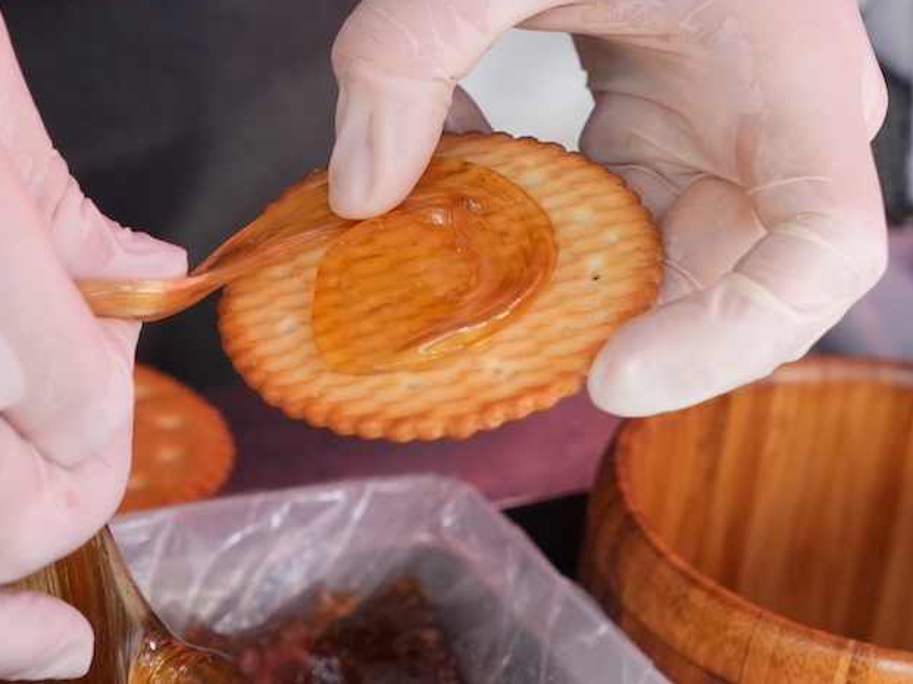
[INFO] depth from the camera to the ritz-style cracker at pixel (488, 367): 0.298 meters
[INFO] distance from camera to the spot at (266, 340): 0.311 meters
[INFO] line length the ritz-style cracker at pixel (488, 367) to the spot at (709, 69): 0.060 meters
